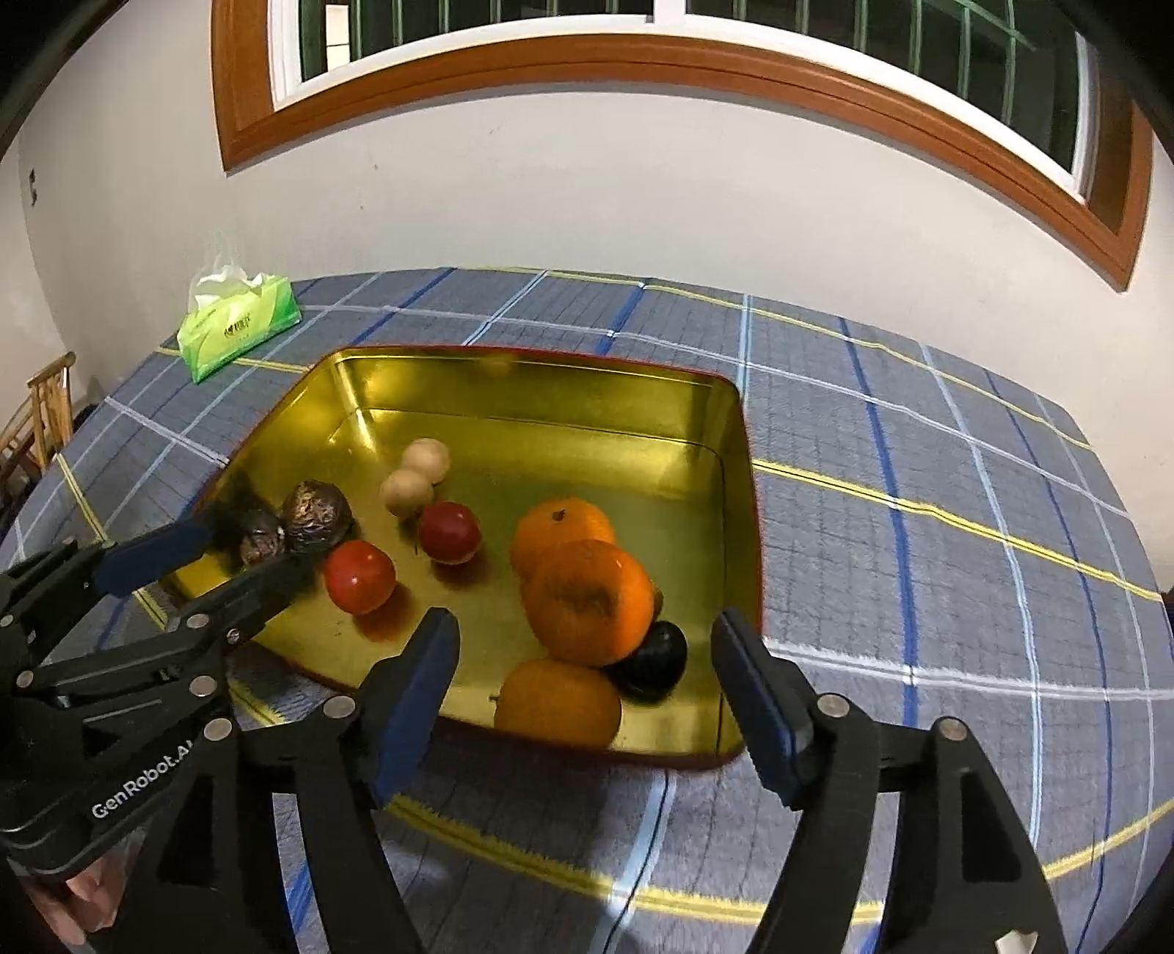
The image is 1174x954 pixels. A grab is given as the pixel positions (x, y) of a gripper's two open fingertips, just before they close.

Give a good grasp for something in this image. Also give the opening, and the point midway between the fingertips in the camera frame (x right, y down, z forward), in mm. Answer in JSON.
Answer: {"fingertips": [[333, 631], [398, 552]], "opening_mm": 48, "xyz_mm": [-95, 40, 177]}

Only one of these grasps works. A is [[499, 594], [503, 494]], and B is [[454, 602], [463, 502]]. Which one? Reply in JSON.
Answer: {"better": "B", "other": "slips"}

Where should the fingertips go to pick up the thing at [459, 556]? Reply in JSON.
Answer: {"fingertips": [[404, 539], [506, 555]]}

